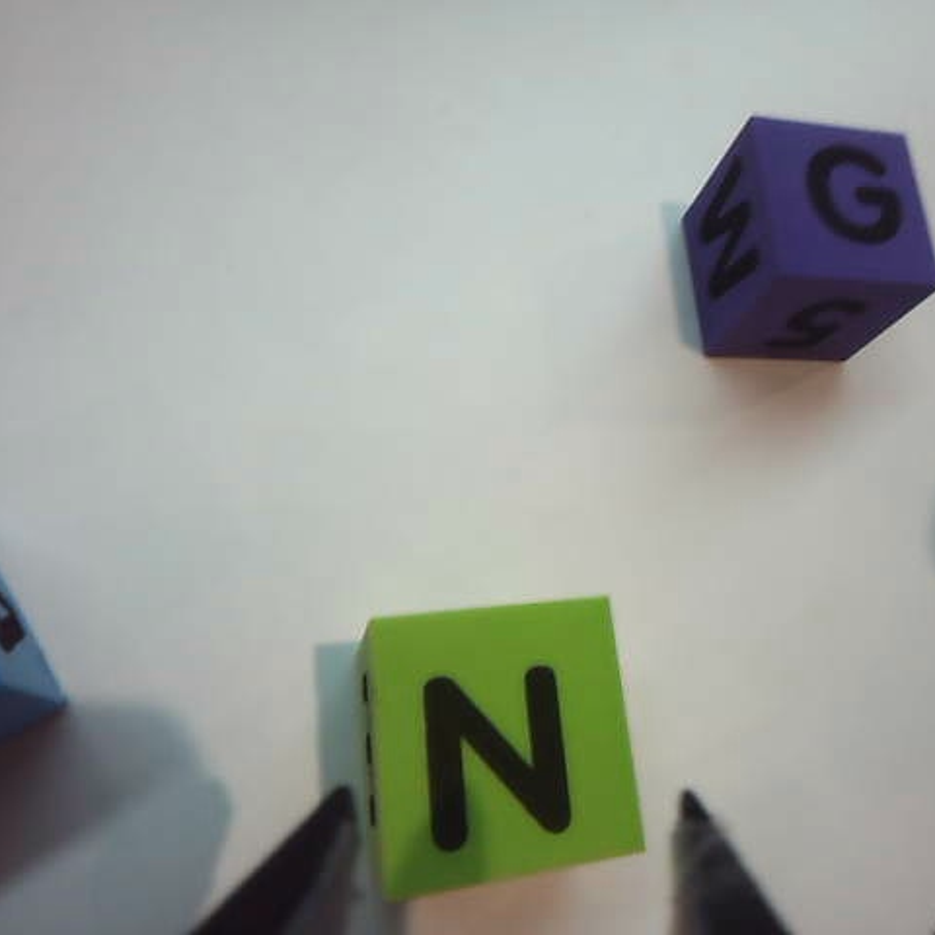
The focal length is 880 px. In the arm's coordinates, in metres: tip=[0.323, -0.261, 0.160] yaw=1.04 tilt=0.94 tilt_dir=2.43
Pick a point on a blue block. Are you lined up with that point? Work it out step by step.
Blue block: pixel (10, 690)
Spot straight below the gripper: (445, 837)
Offset right in the image ≈ -0.078 m
Offset up in the image ≈ 0.022 m
Image right, in the arm's axes = (cos(yaw), sin(yaw)) = (cos(1.04), sin(1.04)) = (0.506, 0.862)
Image up, in the arm's axes = (-sin(yaw), cos(yaw)) = (-0.862, 0.506)
Move = offset right × image right + offset up × image up = -0.078 × (0.506, 0.862) + 0.022 × (-0.862, 0.506) = (-0.058, -0.056) m
Target = tip + move = (0.323, -0.261) + (-0.058, -0.056) = (0.265, -0.317) m
Length of the move = √((-0.058)² + (-0.056)²) = 0.081 m
Lined up (within 0.02 m)? 0.081 ≥ 0.02, so no
